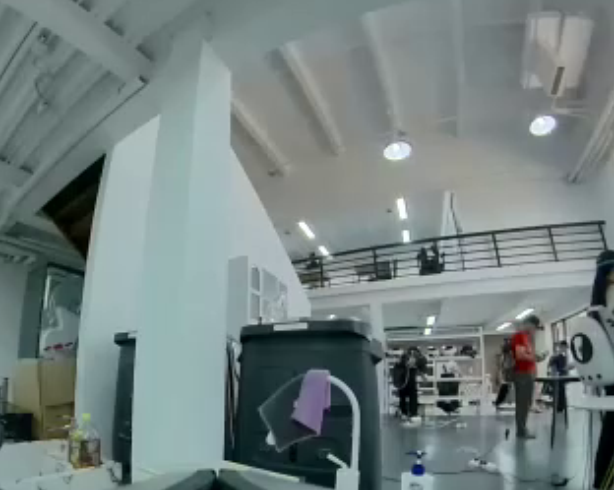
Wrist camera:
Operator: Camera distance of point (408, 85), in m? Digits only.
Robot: 5.17
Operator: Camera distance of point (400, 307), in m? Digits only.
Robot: 6.31
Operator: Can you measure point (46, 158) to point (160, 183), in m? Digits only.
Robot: 1.82
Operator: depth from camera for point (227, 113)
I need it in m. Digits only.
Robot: 1.39
